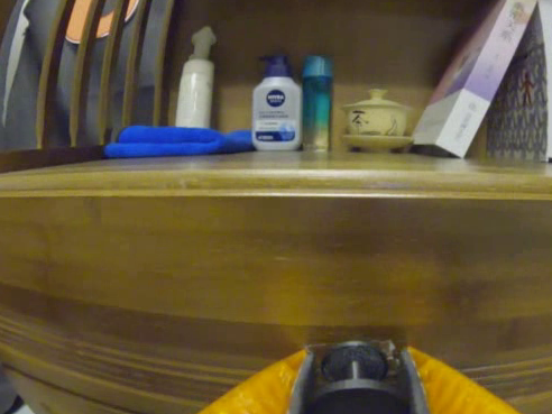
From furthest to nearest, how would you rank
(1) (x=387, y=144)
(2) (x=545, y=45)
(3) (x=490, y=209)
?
1. (1) (x=387, y=144)
2. (2) (x=545, y=45)
3. (3) (x=490, y=209)

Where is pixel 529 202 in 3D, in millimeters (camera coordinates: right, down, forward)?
(94, -2, 112)

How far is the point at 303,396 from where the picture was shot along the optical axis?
102mm

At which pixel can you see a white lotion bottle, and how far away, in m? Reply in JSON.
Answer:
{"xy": [276, 103], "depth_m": 0.424}

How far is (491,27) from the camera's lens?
0.250 meters

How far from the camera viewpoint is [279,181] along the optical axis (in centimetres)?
13.5

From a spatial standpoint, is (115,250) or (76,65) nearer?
(115,250)

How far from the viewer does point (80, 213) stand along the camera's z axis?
14.9 centimetres

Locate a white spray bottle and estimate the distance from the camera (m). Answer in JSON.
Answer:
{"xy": [194, 79], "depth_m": 0.433}

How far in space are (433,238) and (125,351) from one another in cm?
16.2

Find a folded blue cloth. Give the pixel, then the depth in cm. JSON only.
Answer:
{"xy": [175, 140], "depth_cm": 35.2}

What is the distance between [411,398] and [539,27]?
390 mm

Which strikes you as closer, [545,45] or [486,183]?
[486,183]

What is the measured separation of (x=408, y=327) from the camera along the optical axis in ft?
0.428

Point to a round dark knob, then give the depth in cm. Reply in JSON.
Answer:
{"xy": [356, 391], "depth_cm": 9.8}

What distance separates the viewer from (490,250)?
11.8 centimetres

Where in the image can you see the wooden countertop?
(352, 173)

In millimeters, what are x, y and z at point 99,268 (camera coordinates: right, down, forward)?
(-85, 32, 153)

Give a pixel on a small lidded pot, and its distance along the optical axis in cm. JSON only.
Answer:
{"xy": [376, 118], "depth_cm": 37.0}

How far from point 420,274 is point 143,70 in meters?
0.443

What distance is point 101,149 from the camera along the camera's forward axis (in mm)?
355

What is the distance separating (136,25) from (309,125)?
278mm

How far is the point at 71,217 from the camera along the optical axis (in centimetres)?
15.1
